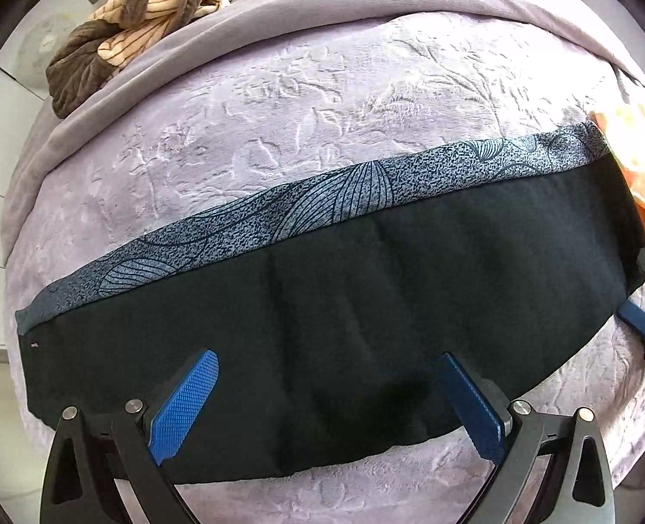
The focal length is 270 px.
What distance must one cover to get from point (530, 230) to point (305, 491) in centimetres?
29.9

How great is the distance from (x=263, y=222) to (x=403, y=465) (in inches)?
9.42

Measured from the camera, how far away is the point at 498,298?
0.573ft

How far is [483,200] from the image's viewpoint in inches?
7.89

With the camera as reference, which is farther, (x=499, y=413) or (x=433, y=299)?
(x=433, y=299)

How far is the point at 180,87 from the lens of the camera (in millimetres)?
295

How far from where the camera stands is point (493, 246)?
7.39 inches

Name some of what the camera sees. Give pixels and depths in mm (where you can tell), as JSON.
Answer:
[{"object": "patterned grey band", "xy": [324, 199]}, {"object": "pants", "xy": [367, 307], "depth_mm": 194}, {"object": "lilac plush bedspread", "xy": [324, 109], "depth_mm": 257}, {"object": "brown striped garment", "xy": [122, 27]}]

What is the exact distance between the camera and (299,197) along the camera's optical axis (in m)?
0.225

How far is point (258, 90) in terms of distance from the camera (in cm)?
26.6

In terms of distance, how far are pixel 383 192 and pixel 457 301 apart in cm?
10.6

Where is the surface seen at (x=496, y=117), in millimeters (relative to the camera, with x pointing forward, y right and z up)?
(224, 200, 170)

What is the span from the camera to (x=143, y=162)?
272mm

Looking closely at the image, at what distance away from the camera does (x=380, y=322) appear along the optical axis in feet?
0.620

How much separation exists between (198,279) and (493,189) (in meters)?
0.281

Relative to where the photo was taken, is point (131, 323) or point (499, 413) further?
point (131, 323)

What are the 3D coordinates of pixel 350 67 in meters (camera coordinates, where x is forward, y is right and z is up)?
(0.257, 0.033, 0.235)

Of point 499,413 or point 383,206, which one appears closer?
point 499,413
